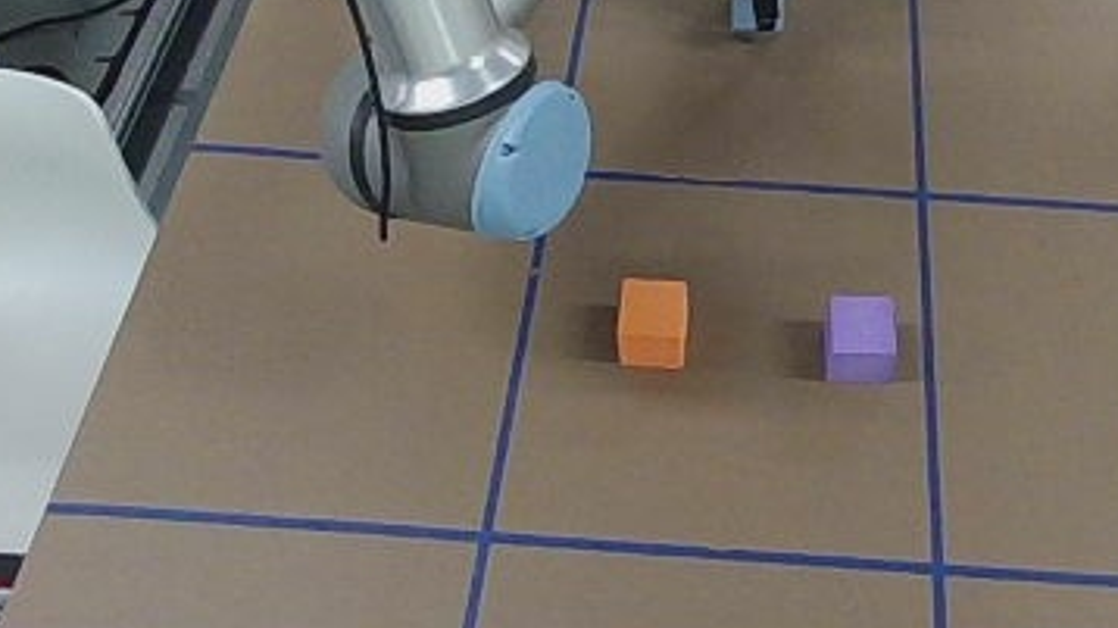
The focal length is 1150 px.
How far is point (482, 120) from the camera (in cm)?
77.9
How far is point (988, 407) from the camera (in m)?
1.091
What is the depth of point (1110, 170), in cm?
125.7
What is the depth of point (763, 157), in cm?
126.0
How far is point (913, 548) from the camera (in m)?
1.012
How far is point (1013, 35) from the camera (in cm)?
136.6
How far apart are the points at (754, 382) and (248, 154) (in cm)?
61.0
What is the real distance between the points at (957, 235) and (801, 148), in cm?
19.5
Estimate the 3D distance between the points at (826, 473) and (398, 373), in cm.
41.7
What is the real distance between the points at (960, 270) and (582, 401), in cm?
40.4
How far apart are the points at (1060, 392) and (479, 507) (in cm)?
55.3
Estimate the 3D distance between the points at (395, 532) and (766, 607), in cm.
33.3
